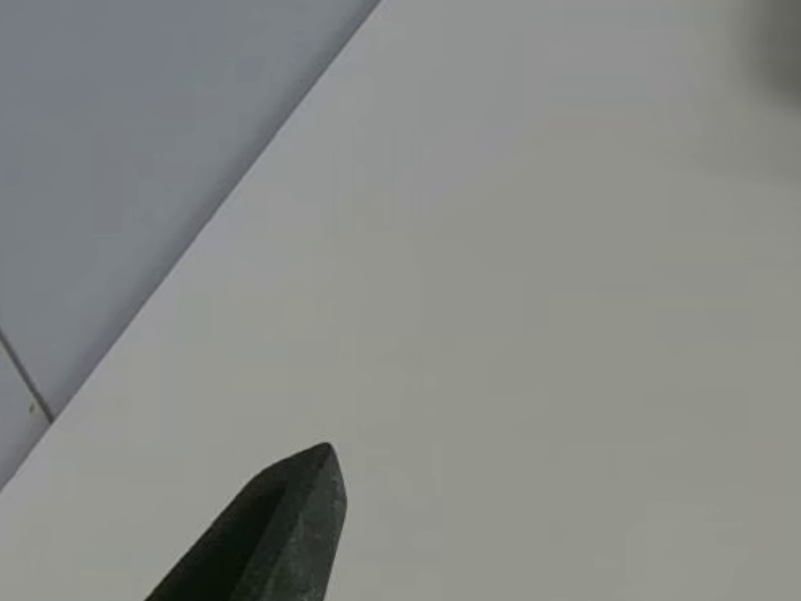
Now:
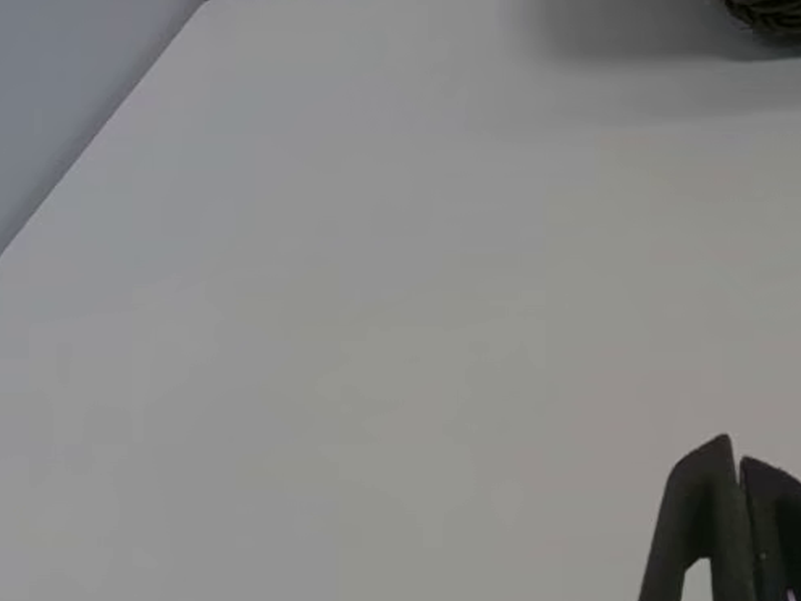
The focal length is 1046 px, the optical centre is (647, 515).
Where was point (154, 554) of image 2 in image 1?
[349, 547]
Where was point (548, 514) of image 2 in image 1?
[688, 598]
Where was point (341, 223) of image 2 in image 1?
[543, 233]
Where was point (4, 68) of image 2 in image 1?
[263, 3]
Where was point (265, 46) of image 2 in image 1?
out of view
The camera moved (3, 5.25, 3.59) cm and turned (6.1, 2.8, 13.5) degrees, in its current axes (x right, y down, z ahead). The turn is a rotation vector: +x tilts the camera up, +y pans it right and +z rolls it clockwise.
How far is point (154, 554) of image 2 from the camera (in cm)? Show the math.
In image 1: (349, 547)
Lens distortion: small
Corrected for the turn = (349, 547) rotated by (-6.1, -2.8, -13.5) degrees = (319, 737)
Parallax in y = 737 - 554 = 183 px
Pixels from centre = 737 - 515 = 222 px
Depth = (focal length * move down - pixels from centre * move ahead) / parallax = (1046 * 5.25 - 222 * 3.59) / 183 = (5491.5 - 796.98) / 183 = 4694.52 / 183 = 25.7 cm
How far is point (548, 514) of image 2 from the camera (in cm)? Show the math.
In image 1: (688, 598)
Lens distortion: small
Corrected for the turn = (688, 598) rotated by (-6.1, -2.8, -13.5) degrees = (669, 704)
Parallax in y = 704 - 514 = 190 px
Pixels from centre = 704 - 515 = 189 px
Depth = (focal length * move down - pixels from centre * move ahead) / parallax = (1046 * 5.25 - 189 * 3.59) / 190 = (5491.5 - 678.51) / 190 = 4812.99 / 190 = 25.3 cm
